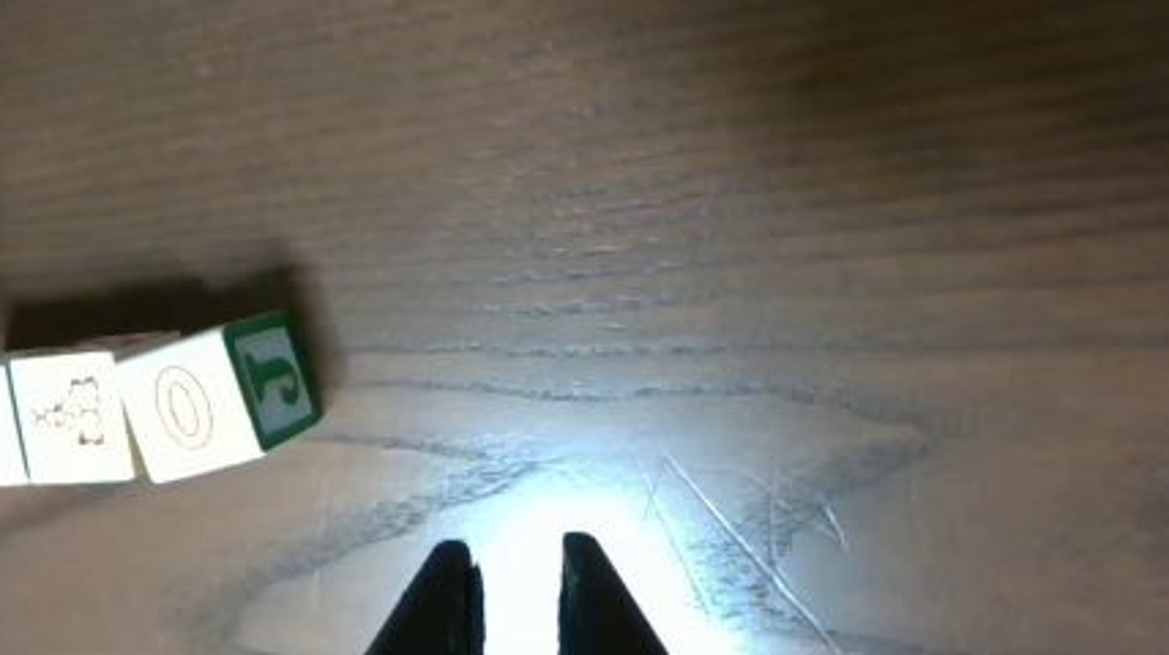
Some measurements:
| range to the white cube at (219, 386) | 19.3 cm. |
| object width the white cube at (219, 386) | 4.1 cm. |
